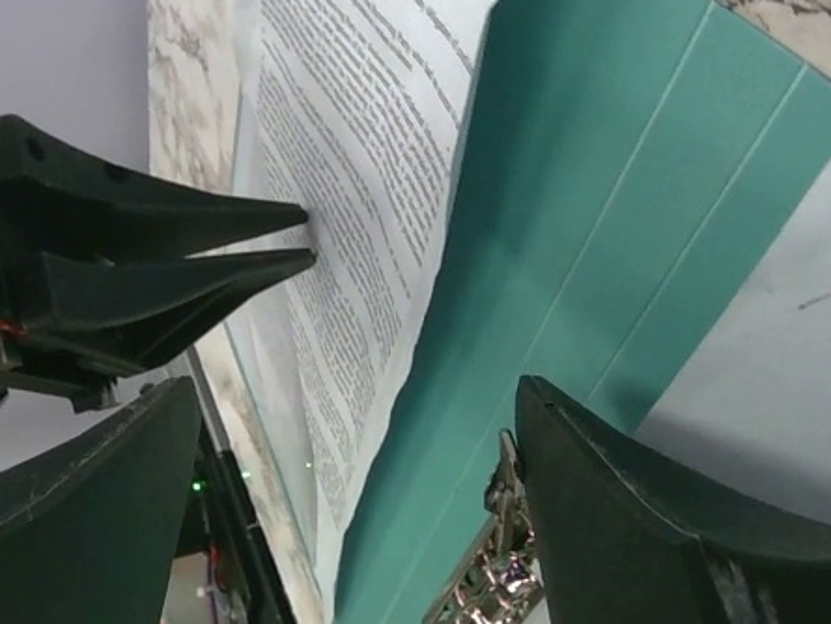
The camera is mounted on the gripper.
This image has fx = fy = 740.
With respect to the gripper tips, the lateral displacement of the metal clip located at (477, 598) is 2.9 cm to the right.
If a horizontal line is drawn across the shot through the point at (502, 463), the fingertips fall above it.
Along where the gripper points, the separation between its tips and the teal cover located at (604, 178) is 3.1 cm.
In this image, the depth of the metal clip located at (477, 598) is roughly 17.9 cm.
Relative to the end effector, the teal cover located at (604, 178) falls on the right.
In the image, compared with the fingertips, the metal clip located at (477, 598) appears lower.
